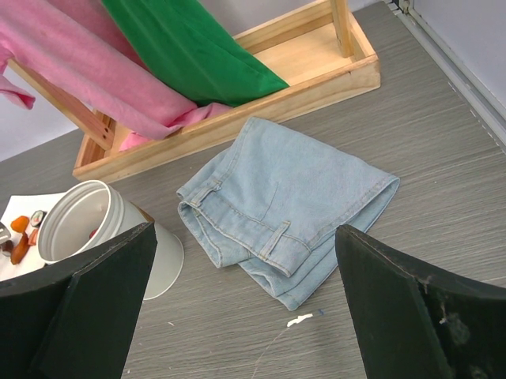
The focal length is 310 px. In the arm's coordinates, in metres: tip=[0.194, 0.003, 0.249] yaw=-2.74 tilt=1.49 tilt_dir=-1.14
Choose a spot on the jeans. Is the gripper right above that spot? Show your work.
Jeans: at (264, 208)
Spot straight below the gripper: (328, 329)
Gap right in the picture ≈ -0.062 m
Gap up in the picture ≈ 0.156 m
Picture right, in the arm's axes = (cos(yaw), sin(yaw)) = (cos(-2.74), sin(-2.74)) = (-0.920, -0.391)
Picture up, in the arm's axes = (-sin(yaw), cos(yaw)) = (0.391, -0.920)
Move = gap right × picture right + gap up × picture up = -0.062 × (-0.920, -0.391) + 0.156 × (0.391, -0.920) = (0.118, -0.119) m
Goal = tip + move = (0.194, 0.003) + (0.118, -0.119) = (0.312, -0.116) m
Distance to move = √(0.118² + (-0.119)²) = 0.168 m
Lined up (within 0.02 m)? 0.168 ≥ 0.02, so no
